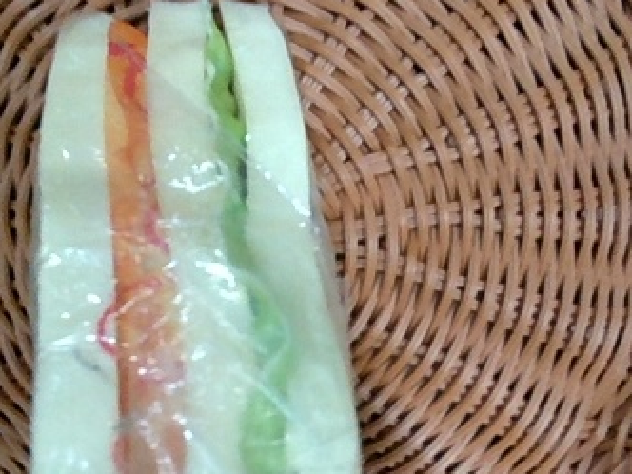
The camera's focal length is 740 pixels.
In camera coordinates, the spot at (166, 299) has a depth of 12 cm.
Along the camera's viewing axis, the spot at (374, 257) is 18 cm out.
The straight-line distance between the spot at (59, 176) and the spot at (374, 257) is 8 cm.
From the lens, the spot at (244, 16) is about 16 cm away.
The spot at (216, 126) lies at roughly 14 cm from the camera.
Of the spot at (59, 176) and the spot at (570, 275), the one in front from the camera's view is the spot at (59, 176).
The distance from the camera to the spot at (398, 115) is 18 cm.
